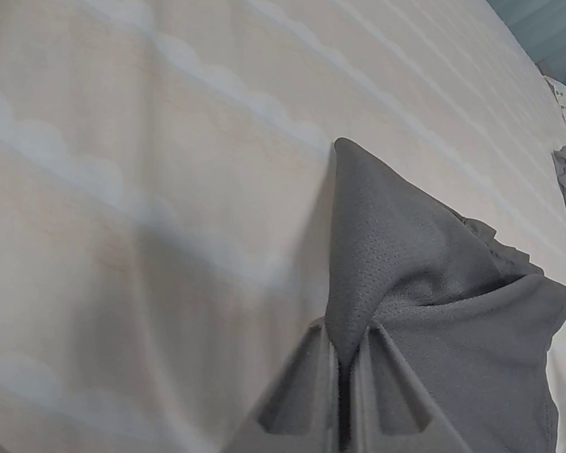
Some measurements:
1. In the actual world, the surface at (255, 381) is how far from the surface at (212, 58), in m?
Approximately 0.151 meters.
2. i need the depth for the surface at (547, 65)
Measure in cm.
It's 105.4 centimeters away.
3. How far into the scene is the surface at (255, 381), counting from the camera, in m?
About 0.113 meters.
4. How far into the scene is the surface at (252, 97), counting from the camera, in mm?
The camera is 144 millimeters from the surface at (252, 97).
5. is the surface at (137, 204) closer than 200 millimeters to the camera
yes
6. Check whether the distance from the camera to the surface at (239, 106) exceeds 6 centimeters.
yes
